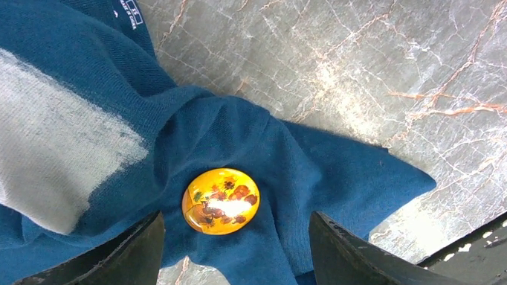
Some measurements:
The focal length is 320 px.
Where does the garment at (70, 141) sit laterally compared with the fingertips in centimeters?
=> 4.7 cm left.
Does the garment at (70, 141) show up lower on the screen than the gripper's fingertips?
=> No.
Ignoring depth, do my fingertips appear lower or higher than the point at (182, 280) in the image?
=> Higher.
